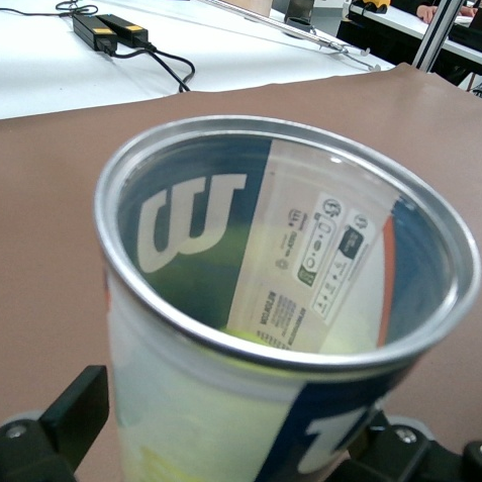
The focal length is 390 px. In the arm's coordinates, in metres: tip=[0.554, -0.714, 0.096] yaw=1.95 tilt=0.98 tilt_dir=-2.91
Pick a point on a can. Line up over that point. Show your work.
Can: at (287, 269)
Going straight down, the gripper lands at: (198, 474)
Error right in the image ≈ 0.018 m
Error up in the image ≈ 0.031 m
Image right, in the arm's axes = (cos(yaw), sin(yaw)) = (cos(1.95), sin(1.95)) = (-0.370, 0.929)
Image up, in the arm's axes = (-sin(yaw), cos(yaw)) = (-0.929, -0.370)
Move = error right × image right + error up × image up = 0.018 × (-0.370, 0.929) + 0.031 × (-0.929, -0.370) = (-0.035, 0.005) m
New position = tip + move = (0.554, -0.714) + (-0.035, 0.005) = (0.519, -0.709) m
Length of the move = √((-0.035)² + 0.005²) = 0.035 m
Lined up to begin with (within 0.02 m)? 0.035 ≥ 0.02, so no
